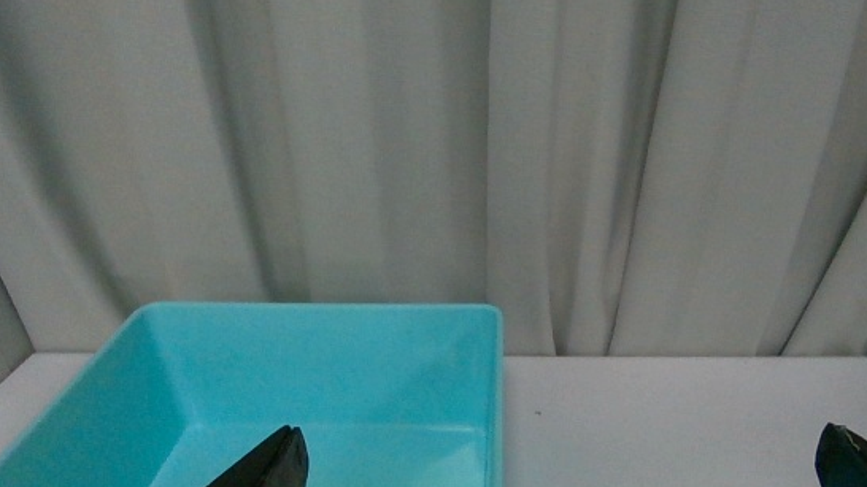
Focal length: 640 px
After going 10 in forward, am I still short of the teal bin located at column 499, row 463?
Answer:
Nope.
What lateral and vertical jog brings the TCP onto the line toward the teal bin located at column 499, row 463?
Answer:
Left by 0.3 in, down by 5.9 in.
